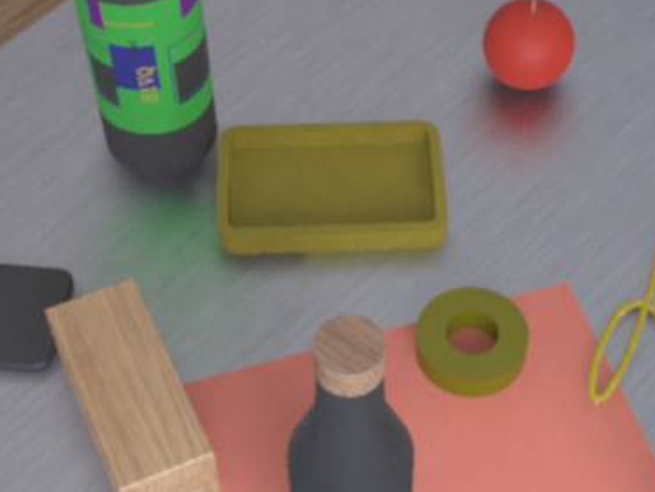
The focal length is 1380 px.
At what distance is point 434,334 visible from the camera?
82.5 cm

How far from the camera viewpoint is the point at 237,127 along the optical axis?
3.057 feet

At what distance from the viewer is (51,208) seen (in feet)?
3.002

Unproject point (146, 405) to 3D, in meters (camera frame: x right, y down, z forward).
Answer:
(-0.100, 0.088, 0.766)

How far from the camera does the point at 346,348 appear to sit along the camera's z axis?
56.8 cm

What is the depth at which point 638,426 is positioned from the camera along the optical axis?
2.642ft

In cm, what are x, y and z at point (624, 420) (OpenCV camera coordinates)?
(17.6, 10.4, 80.8)

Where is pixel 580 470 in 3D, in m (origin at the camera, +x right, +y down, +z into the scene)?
(0.146, 0.130, 0.789)

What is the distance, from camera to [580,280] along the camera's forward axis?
0.871m

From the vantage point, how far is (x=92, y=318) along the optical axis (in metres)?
0.802

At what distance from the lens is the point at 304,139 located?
93.5 centimetres

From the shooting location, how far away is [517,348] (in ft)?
2.683
